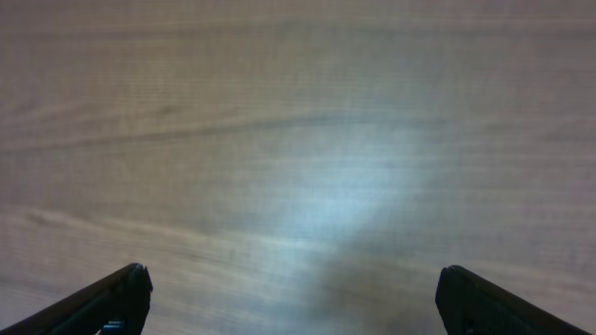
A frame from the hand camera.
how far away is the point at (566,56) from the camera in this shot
10.3 in
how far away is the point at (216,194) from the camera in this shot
11.6 in
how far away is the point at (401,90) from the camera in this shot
11.1 in
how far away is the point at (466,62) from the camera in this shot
10.9 in
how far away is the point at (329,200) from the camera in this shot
10.8 in
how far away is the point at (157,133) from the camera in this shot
12.5 in
